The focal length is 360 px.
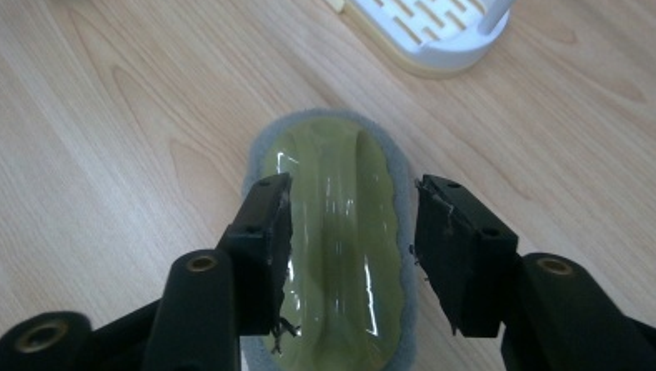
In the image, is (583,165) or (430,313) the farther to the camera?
(583,165)

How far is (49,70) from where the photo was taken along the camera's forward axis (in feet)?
0.666

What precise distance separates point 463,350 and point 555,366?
0.141 meters

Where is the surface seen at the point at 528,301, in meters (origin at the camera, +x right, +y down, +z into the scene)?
(0.035, 0.020, 0.064)

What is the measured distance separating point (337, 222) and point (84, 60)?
7.06 inches

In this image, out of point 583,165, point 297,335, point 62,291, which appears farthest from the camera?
point 583,165

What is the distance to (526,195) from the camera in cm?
19.7

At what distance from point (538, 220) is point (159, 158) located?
20.6cm

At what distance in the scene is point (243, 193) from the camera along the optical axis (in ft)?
0.624

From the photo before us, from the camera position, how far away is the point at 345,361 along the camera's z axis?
5.39 inches

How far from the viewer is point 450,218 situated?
84 millimetres

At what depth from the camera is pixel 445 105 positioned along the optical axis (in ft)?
0.680

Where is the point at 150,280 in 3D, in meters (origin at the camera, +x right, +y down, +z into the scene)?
(-0.089, 0.047, 0.178)

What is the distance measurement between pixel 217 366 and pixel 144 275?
153 mm

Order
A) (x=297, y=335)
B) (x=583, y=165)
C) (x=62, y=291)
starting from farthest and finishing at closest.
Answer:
(x=583, y=165) > (x=62, y=291) > (x=297, y=335)

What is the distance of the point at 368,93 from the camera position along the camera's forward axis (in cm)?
20.7

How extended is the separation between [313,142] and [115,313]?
0.128 meters

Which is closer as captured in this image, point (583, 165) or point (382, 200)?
point (382, 200)

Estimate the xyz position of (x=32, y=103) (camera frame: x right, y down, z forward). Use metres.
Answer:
(-0.166, -0.046, 0.198)

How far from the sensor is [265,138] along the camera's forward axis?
0.198 meters

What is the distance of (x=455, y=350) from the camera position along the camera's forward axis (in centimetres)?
17.7

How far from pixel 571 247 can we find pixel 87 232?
0.252 metres

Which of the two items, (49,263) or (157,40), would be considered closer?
(49,263)
